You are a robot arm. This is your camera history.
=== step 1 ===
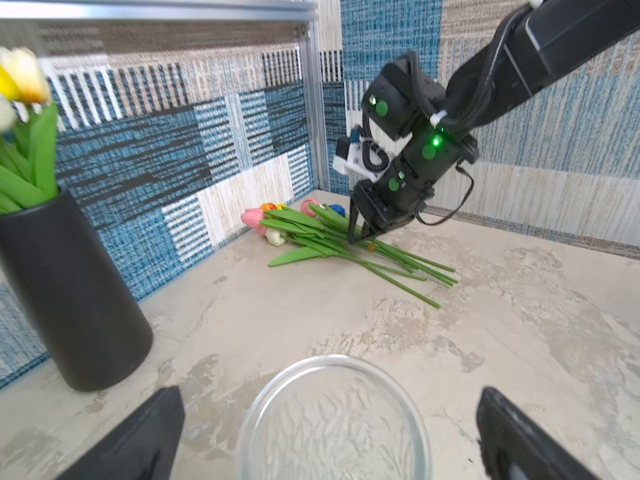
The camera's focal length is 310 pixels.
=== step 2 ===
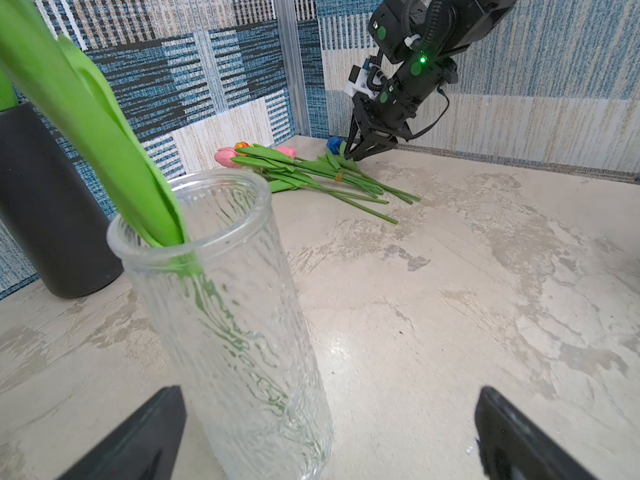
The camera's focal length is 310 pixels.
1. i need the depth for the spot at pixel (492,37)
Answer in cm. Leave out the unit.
51.1
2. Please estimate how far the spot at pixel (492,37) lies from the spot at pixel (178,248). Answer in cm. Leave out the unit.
62.6
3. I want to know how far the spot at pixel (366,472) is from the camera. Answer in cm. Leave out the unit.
22.4
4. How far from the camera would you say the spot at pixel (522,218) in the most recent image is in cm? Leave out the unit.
42.4
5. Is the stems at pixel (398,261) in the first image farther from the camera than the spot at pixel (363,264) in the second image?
Yep
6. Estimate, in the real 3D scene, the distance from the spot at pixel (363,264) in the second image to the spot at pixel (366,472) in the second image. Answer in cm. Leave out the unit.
21.1
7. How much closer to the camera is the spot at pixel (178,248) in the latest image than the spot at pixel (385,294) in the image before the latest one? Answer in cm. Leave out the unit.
35.1
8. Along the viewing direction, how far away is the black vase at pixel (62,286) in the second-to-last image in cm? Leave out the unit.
31.1
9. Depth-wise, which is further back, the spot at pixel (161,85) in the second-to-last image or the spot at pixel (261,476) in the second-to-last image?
spot at pixel (161,85) in the second-to-last image
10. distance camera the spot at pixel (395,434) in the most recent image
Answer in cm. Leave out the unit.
23.9
